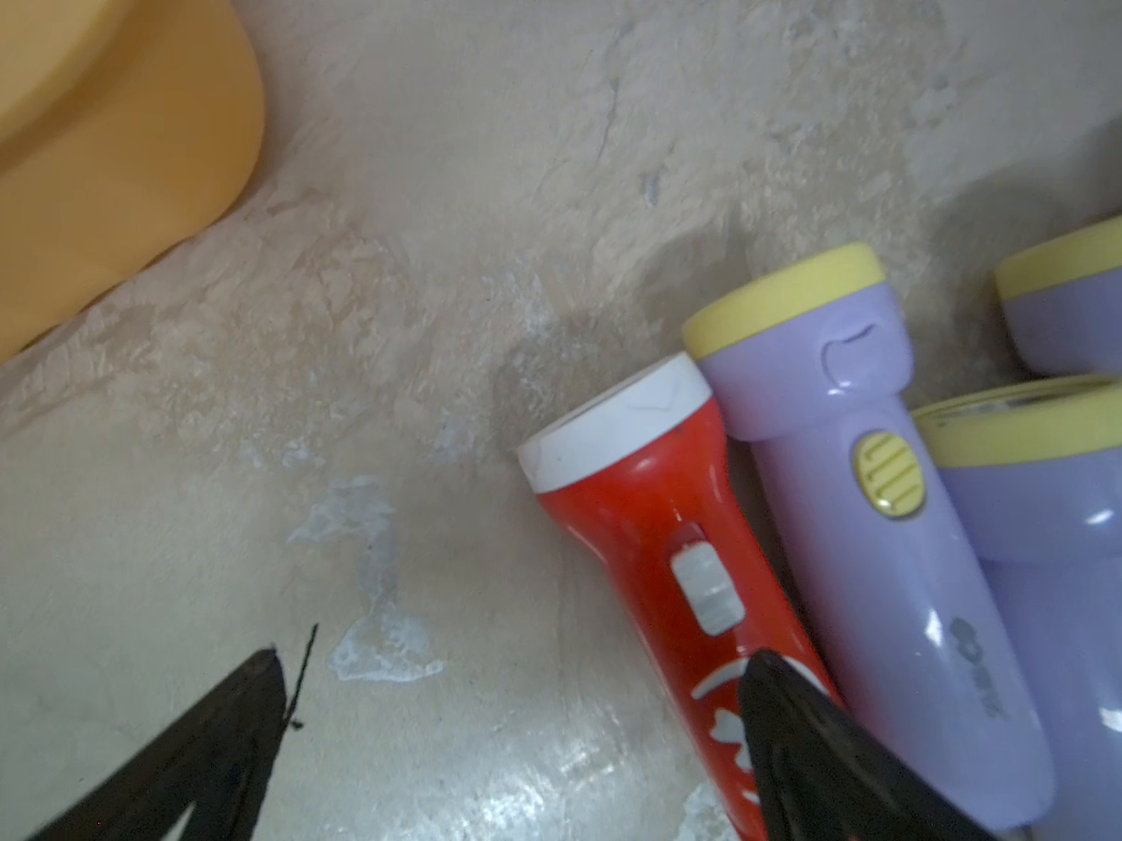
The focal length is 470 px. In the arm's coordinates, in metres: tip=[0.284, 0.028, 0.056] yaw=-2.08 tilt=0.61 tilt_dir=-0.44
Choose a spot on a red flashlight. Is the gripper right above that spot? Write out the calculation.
Red flashlight: pixel (651, 525)
Going straight down, the gripper lands at: (525, 625)
Error right in the picture ≈ 0.030 m
Error up in the picture ≈ 0.029 m
Picture right, in the arm's axes = (cos(yaw), sin(yaw)) = (cos(-2.08), sin(-2.08)) = (-0.487, -0.873)
Picture up, in the arm's axes = (-sin(yaw), cos(yaw)) = (0.873, -0.487)
Move = error right × picture right + error up × picture up = 0.030 × (-0.487, -0.873) + 0.029 × (0.873, -0.487) = (0.011, -0.040) m
New position = tip + move = (0.284, 0.028) + (0.011, -0.040) = (0.295, -0.012) m
Distance to move = √(0.011² + (-0.040)²) = 0.041 m
Lined up (within 0.02 m)? 0.041 ≥ 0.02, so no
